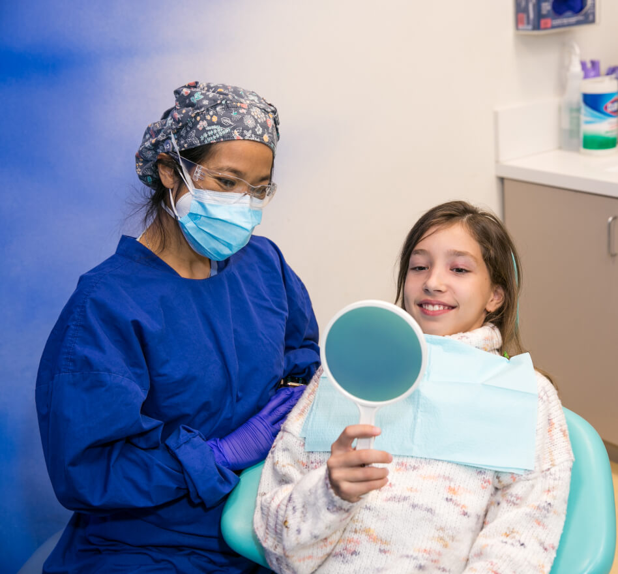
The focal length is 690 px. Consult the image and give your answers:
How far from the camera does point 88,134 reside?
1600 millimetres

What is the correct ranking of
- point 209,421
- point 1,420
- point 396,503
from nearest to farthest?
point 396,503 < point 209,421 < point 1,420

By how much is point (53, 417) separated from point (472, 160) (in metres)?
1.64

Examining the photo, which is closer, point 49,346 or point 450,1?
point 49,346

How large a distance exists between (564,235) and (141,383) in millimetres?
1501

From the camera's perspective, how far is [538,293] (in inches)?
91.3

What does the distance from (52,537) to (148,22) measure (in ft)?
4.00

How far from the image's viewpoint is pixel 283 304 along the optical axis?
1.48 metres

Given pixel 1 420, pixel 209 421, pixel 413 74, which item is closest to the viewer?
pixel 209 421

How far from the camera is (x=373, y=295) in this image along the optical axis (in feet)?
7.34

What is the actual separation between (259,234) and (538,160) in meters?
1.04

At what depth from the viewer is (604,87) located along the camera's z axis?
2.19m

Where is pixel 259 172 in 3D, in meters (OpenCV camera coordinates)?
(-0.09, -0.22, 1.30)

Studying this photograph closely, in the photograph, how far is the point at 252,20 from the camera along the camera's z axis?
1765mm

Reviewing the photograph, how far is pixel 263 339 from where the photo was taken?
1.39 m

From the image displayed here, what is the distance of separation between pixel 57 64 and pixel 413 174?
1.11m

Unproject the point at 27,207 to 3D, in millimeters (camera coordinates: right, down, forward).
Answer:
(-640, -180, 1562)

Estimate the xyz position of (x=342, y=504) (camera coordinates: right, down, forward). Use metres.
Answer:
(0.05, 0.30, 0.96)

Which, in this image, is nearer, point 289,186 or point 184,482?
point 184,482

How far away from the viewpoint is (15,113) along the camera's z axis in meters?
1.51

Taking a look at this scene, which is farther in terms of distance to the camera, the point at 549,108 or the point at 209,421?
the point at 549,108

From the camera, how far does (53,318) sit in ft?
5.42

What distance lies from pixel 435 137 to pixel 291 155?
1.77ft
